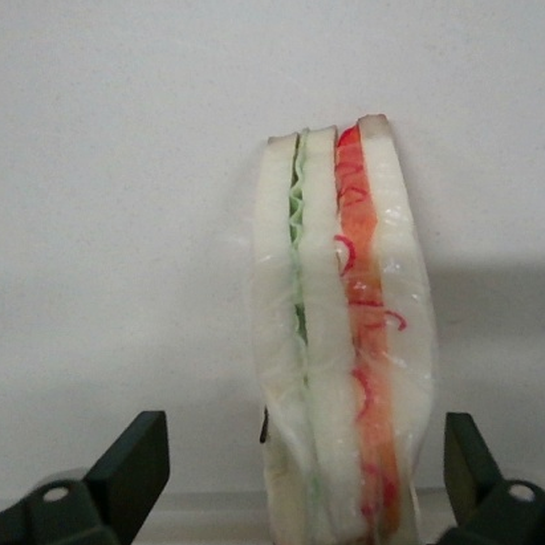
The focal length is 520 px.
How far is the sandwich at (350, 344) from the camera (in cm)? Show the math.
True size ≈ 5.3 cm
Endpoints: (255, 349), (435, 340)
Apparent size = √((435 − 255)² + (349 − 340)²) = 180 px
Distance from the camera = focal length × true size / apparent size = 520 × 5.3 / 180 = 15.3 cm
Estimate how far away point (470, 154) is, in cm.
19.8
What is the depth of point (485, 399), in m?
0.213
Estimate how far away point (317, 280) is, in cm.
15.1
